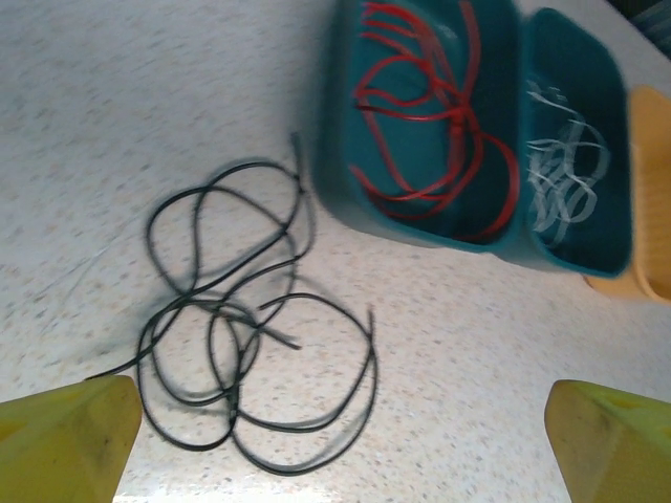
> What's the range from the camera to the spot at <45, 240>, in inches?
8.7
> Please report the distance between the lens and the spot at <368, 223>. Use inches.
10.7
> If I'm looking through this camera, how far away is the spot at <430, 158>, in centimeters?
36.1
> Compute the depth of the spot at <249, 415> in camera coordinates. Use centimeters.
26.1
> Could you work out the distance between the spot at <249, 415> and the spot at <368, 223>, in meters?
0.146
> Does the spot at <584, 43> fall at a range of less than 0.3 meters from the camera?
nope
